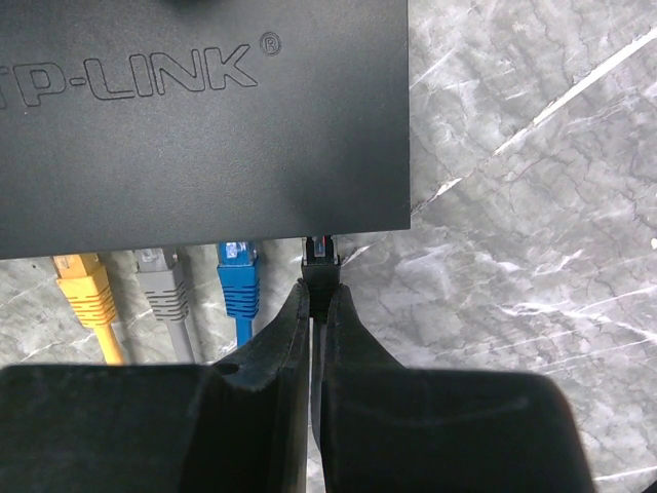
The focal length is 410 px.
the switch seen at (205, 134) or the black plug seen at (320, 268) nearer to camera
the switch
